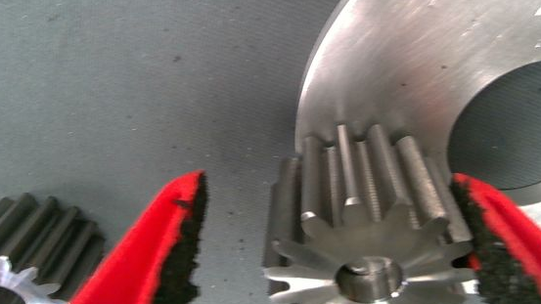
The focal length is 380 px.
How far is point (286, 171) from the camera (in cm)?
9.6
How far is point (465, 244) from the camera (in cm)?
8.0
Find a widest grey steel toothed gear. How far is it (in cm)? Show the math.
Pixel: (368, 230)
Edges: (270, 225), (465, 225)
Span in pixels = 465 - 270 = 195 px
Actual span: about 4.2 cm
Distance = focal length * actual span / span in pixels = 380 * 4.2 / 195 = 8.2 cm
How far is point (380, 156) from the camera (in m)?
0.091
